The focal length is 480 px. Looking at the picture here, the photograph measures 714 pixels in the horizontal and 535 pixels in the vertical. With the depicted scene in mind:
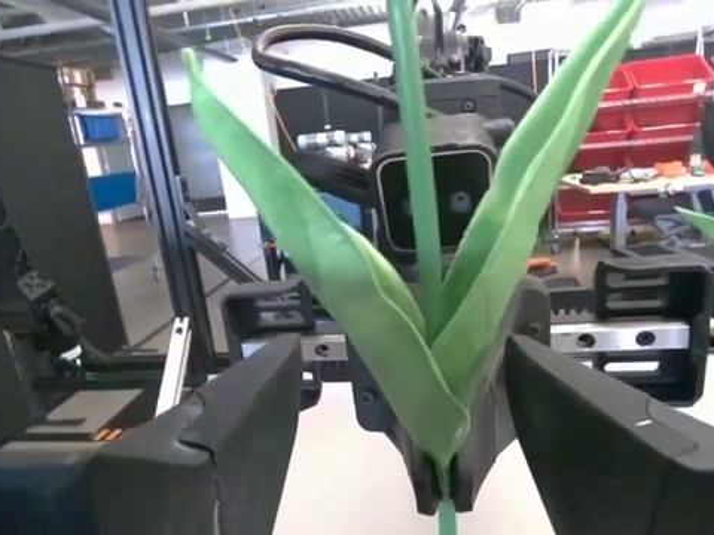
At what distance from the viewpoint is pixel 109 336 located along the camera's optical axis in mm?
2826

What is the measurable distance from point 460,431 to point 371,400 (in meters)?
0.071

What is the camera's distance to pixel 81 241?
105.00 inches

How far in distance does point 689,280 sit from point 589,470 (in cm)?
12.5

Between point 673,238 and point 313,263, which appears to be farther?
point 673,238

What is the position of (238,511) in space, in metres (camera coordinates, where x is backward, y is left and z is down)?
(-0.067, 0.017, 0.034)

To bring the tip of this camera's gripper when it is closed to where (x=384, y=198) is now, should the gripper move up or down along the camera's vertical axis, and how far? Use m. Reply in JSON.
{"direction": "up", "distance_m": 0.046}

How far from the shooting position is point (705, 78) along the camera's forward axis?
138.49 inches

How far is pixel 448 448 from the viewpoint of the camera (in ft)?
0.361

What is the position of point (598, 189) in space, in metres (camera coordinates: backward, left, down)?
(-2.736, -1.389, -0.449)

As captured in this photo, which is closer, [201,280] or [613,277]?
[613,277]

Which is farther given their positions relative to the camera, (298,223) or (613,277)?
(613,277)

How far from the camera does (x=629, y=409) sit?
0.070m

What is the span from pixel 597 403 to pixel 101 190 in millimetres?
4110

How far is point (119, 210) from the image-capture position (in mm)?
3904

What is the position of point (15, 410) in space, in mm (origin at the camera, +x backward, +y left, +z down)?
(-2192, 1565, 658)

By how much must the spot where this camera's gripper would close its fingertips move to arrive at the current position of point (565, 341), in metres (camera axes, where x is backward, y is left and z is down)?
(-0.067, -0.066, 0.008)

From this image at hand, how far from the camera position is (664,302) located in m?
0.171

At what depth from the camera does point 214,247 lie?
615 mm

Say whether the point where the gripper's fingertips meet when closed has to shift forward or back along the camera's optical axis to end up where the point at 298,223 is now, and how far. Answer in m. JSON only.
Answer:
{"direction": "back", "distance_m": 0.021}

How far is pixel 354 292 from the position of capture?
0.092m

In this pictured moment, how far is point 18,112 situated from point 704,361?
2877mm

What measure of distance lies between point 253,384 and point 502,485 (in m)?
0.418

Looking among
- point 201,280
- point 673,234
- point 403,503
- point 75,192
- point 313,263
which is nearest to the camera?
point 313,263

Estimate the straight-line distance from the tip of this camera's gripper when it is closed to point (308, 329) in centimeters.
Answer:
9.5

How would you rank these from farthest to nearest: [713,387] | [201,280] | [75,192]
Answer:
[75,192] → [201,280] → [713,387]

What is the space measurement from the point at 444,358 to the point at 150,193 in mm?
583
